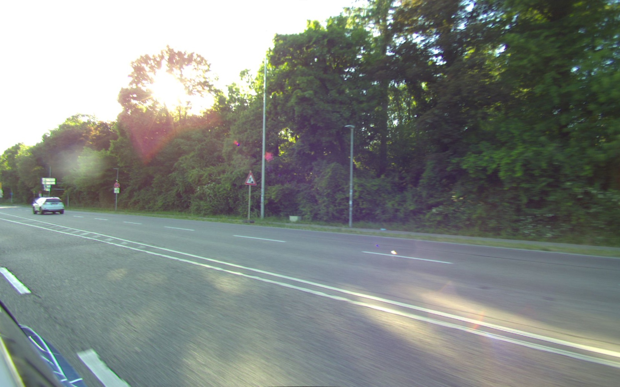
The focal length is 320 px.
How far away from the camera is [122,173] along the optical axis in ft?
143

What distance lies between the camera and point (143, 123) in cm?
3390

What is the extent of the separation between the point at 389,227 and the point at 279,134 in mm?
18383

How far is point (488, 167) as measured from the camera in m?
13.5

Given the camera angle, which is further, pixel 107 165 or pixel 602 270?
pixel 107 165

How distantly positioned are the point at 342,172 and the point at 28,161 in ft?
258

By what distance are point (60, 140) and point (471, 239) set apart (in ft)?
260

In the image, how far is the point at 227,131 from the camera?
36.1m

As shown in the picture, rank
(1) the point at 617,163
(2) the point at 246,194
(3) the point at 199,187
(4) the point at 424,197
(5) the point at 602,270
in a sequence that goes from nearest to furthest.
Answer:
(5) the point at 602,270, (1) the point at 617,163, (4) the point at 424,197, (2) the point at 246,194, (3) the point at 199,187

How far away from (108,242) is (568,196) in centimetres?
1665

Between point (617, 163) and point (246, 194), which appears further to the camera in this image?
point (246, 194)

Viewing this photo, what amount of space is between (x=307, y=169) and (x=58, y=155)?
63.6 meters

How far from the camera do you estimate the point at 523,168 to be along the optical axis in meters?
12.8

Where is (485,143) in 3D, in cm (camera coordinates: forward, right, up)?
(1448, 812, 212)

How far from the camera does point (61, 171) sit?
205 feet

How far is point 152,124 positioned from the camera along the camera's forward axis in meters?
35.4

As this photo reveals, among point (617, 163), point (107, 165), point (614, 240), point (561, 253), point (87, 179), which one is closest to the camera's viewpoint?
point (561, 253)

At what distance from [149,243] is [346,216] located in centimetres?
1051

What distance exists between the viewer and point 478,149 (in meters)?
14.8

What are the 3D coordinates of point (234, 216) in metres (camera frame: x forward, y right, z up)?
(26.32, -5.81, -1.91)

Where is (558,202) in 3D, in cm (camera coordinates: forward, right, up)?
(1196, 939, -35)

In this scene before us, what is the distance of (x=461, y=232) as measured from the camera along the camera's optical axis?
1389 centimetres
